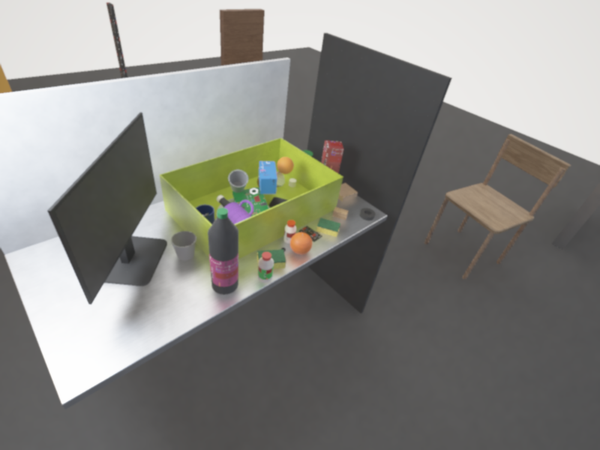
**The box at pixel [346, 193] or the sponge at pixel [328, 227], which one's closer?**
the sponge

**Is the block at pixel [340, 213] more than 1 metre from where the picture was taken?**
yes

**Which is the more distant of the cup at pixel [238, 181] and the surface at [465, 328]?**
the surface at [465, 328]

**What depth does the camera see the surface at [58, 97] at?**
1.14 metres

